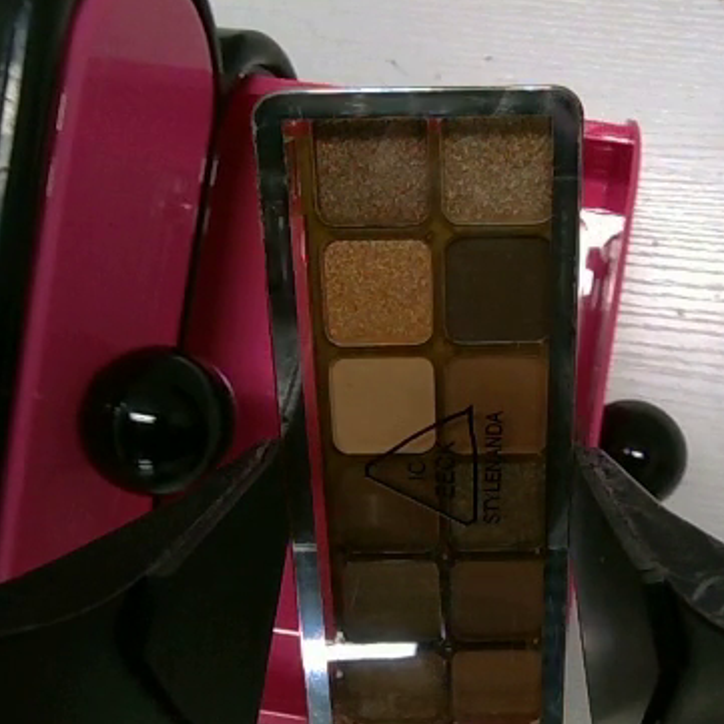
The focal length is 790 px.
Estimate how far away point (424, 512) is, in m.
0.142
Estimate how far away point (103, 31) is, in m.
0.141
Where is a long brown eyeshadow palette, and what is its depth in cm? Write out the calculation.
Location: (422, 207)
Endpoints: (305, 421), (570, 421)
Apparent size = 570 - 305 = 265 px
Actual size ≈ 4.6 cm
Depth = focal length × actual size / apparent size = 790 × 4.6 / 265 = 13.7 cm
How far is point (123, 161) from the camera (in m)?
0.153
